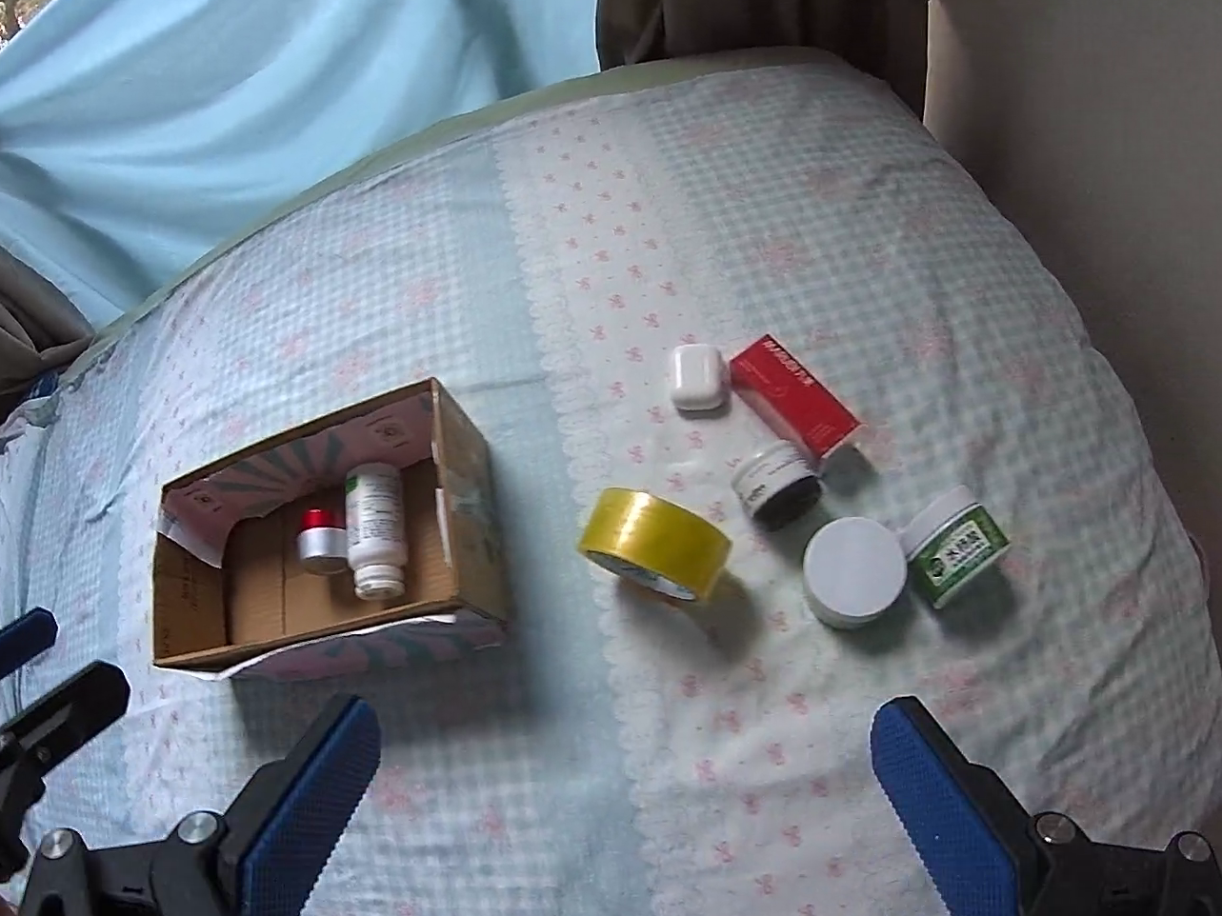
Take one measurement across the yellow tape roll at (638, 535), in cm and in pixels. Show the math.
Actual size ≈ 8.7 cm
Opposite edges: (591, 515), (720, 572)
Apparent size = √((720 − 591)² + (572 − 515)²) = 141 px
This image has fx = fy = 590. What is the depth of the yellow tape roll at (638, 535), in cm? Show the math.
Depth = focal length × actual size / apparent size = 590 × 8.7 / 141 = 36.4 cm
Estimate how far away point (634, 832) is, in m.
0.366
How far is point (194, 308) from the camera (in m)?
0.645
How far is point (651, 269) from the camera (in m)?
0.499
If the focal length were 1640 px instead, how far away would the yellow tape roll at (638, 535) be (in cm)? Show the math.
Depth = focal length × actual size / apparent size = 1640 × 8.7 / 141 = 101.2 cm
